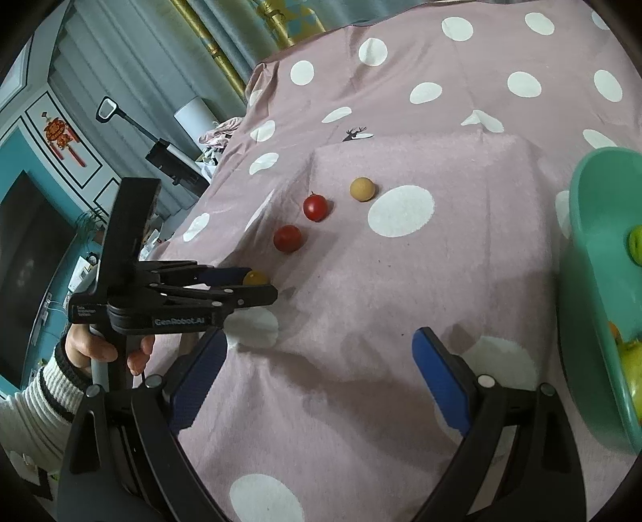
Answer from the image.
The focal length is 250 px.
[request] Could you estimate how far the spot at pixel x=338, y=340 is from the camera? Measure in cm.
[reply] Roughly 18.0 centimetres.
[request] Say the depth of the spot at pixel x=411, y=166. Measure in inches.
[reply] Around 9.8 inches.
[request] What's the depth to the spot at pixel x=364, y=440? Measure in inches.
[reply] Around 4.0 inches.
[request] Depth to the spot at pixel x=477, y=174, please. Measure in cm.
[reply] It's 19.8 centimetres away.
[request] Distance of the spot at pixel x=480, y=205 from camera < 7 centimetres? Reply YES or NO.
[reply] NO.
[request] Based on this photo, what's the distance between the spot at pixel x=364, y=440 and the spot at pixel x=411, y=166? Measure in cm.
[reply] Around 26.0 centimetres, point to point.
